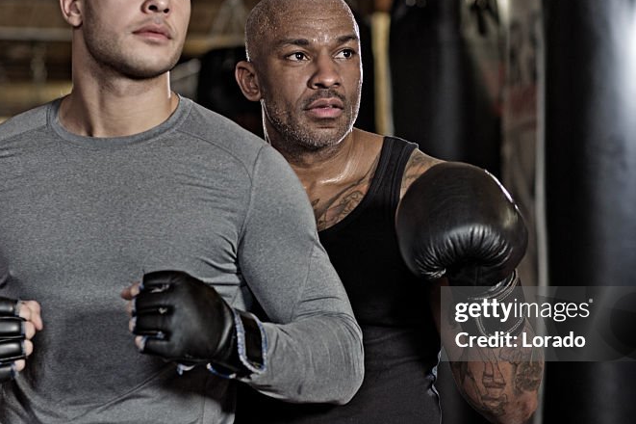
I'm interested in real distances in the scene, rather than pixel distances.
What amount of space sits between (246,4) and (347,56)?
4556 millimetres

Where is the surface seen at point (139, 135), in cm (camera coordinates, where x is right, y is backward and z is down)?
(-25, -180, -11)

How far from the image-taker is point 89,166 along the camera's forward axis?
177 cm

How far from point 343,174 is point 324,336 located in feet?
1.58

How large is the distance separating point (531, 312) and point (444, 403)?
1.50 m

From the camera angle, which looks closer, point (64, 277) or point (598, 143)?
point (64, 277)

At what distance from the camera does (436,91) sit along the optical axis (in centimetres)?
372

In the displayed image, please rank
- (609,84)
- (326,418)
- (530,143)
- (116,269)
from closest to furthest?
1. (116,269)
2. (326,418)
3. (609,84)
4. (530,143)

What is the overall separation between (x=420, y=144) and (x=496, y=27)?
1.48ft

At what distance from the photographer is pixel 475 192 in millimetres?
1834

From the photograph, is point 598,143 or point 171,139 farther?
point 598,143

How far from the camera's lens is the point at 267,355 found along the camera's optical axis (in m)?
1.64

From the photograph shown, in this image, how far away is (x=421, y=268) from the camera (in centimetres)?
185

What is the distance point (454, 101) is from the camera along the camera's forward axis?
12.2 ft

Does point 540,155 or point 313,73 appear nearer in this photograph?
point 313,73

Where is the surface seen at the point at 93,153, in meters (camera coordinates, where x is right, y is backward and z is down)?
(-0.31, -1.78, -0.08)

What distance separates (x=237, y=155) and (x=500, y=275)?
421 millimetres

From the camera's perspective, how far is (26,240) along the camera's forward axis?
1740mm

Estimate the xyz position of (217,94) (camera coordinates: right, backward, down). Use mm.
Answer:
(-331, -4239, -386)

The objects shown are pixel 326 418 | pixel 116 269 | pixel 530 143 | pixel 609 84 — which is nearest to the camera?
pixel 116 269

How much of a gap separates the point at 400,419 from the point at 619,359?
1380 millimetres

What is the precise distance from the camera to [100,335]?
1.72 metres

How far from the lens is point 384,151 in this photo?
2.16 meters
